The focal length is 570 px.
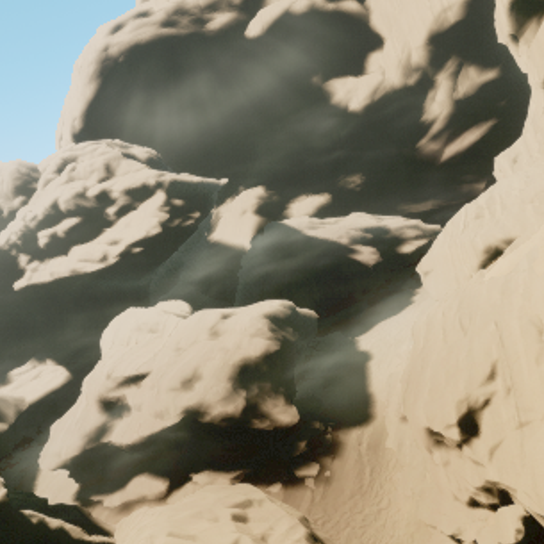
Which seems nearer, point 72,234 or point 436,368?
point 436,368

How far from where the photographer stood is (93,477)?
103 feet

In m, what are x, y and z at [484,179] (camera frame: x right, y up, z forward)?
(27.28, 11.66, 75.16)

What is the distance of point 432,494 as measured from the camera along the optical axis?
21.7 meters

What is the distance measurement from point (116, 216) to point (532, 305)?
4143cm

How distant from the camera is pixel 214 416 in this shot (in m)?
28.3

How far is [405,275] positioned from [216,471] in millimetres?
28551

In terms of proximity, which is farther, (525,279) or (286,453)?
(286,453)

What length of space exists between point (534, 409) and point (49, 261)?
48.5 meters

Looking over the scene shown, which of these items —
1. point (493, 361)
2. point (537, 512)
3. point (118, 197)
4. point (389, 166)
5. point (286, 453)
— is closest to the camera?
point (537, 512)

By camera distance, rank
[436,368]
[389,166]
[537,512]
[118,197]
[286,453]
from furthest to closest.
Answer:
[389,166], [118,197], [286,453], [436,368], [537,512]

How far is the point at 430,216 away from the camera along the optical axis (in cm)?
7845

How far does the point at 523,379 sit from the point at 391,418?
966 cm

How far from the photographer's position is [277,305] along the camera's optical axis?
38355 mm

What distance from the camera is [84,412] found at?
33.0m

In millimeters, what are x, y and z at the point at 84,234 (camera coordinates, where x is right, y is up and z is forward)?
(-18110, 3420, 54825)

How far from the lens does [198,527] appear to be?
656 inches

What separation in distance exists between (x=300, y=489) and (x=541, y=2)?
1227 inches

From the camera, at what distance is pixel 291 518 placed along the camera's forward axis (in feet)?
59.8

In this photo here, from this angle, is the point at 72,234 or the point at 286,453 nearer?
the point at 286,453

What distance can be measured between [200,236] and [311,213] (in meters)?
18.0

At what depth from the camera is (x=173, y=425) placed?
29786mm

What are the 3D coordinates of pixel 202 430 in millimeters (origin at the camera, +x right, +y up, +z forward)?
(-3601, -8257, 28860)
